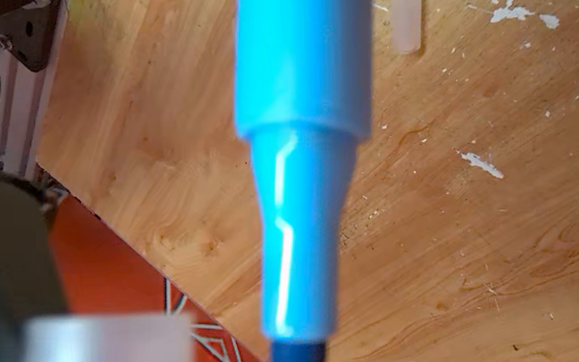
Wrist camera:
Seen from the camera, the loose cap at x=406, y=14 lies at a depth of 26.6 centimeters.
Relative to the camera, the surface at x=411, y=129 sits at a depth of 31.0 centimeters.
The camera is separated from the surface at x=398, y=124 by 31.2 centimeters.
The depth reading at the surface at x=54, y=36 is 42.5 centimeters.
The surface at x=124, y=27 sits 38.0 centimeters from the camera.
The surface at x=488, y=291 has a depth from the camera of 35.3 centimeters.
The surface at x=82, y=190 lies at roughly 54.2 centimeters from the camera.
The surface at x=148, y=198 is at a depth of 49.2 centimeters.
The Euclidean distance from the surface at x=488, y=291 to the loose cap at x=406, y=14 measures 20.3 centimeters.
